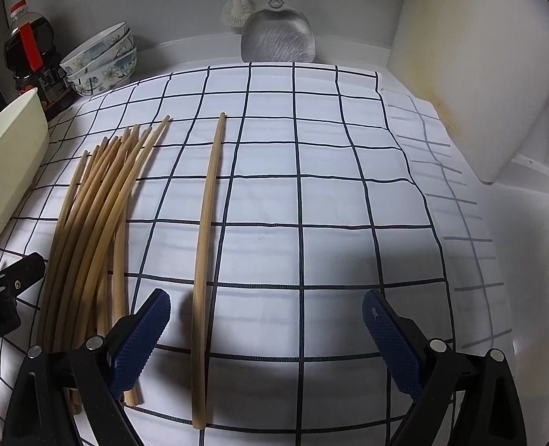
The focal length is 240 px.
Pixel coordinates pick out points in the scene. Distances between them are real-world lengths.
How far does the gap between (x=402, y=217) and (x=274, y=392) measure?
0.434 ft

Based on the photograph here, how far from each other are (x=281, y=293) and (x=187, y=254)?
0.060 metres

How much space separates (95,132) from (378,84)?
0.328 m

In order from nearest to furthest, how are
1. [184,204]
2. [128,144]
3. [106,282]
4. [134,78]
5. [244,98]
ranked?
[106,282], [184,204], [128,144], [244,98], [134,78]

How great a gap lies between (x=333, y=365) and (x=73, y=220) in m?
0.204

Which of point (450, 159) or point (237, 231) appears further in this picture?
point (450, 159)

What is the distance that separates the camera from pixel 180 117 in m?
0.214

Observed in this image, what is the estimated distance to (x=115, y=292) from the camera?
4.63 inches

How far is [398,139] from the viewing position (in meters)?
0.203

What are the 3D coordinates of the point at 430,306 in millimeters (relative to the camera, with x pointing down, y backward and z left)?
(49, -117, -93)

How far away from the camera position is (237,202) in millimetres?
158

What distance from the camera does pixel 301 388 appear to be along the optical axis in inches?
3.89

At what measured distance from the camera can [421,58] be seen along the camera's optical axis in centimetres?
23.3

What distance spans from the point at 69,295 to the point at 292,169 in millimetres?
176

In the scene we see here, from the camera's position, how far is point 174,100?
222 millimetres

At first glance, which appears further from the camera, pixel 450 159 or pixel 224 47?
pixel 224 47

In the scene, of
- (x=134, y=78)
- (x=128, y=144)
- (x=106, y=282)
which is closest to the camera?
(x=106, y=282)

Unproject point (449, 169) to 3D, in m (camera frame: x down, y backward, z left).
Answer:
(-0.053, -0.189, -0.171)

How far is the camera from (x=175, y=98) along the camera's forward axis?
223mm

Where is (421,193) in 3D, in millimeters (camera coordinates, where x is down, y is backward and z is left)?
(-23, -159, -111)

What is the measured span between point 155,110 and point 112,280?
7.31 inches

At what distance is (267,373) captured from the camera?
0.338 ft

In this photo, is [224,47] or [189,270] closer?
[189,270]
